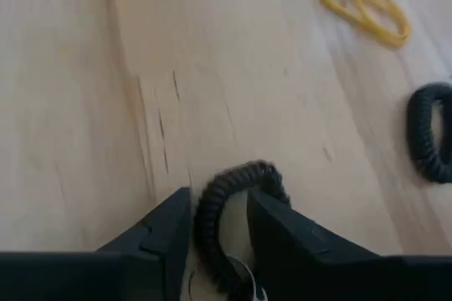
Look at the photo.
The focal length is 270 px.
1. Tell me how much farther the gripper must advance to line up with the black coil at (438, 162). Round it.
Approximately 3 cm
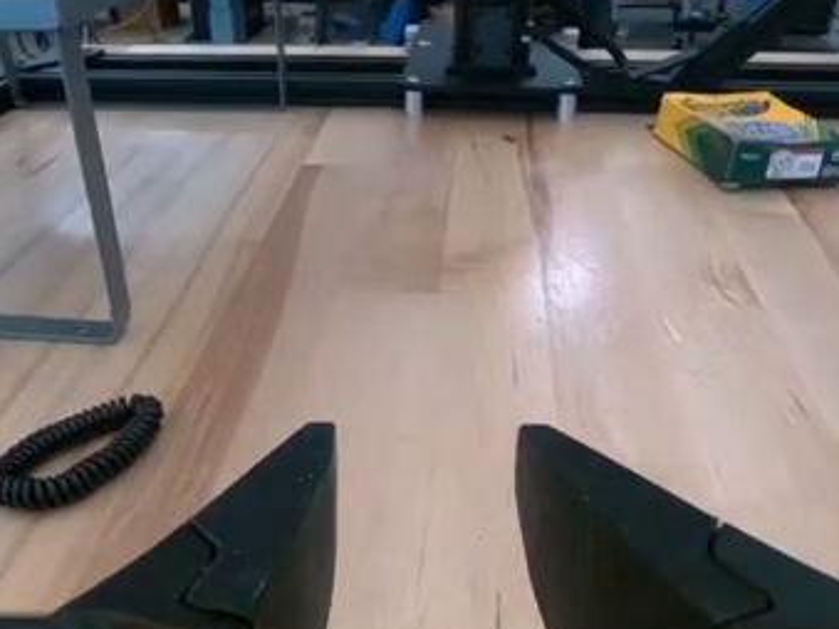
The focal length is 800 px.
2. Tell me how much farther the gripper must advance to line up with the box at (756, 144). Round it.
Approximately 35 cm
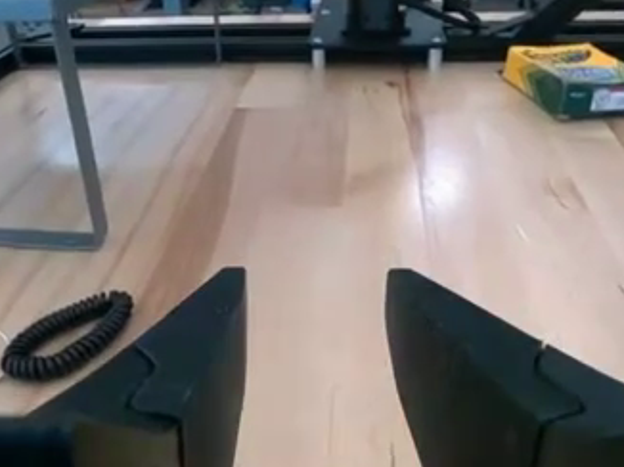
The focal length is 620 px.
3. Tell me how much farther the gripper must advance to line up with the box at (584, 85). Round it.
Approximately 35 cm
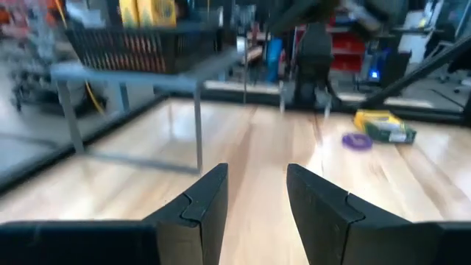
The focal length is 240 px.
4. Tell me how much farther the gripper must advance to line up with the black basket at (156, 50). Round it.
Approximately 19 cm
